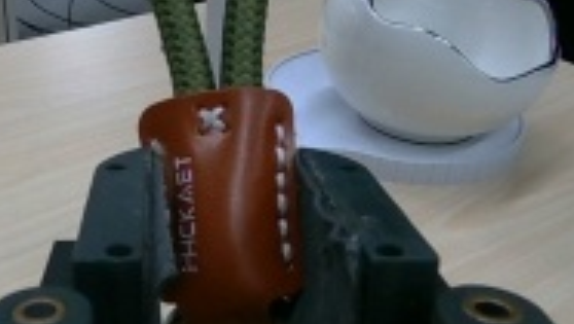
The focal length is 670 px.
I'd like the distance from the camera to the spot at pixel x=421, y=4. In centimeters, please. 45.5
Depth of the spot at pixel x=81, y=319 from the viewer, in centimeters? 6.6
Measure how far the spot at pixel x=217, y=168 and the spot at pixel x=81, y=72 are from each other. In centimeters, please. 41.8
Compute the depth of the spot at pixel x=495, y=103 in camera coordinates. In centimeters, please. 38.2
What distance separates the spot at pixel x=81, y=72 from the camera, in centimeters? 48.2
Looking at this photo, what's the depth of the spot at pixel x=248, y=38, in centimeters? 10.6
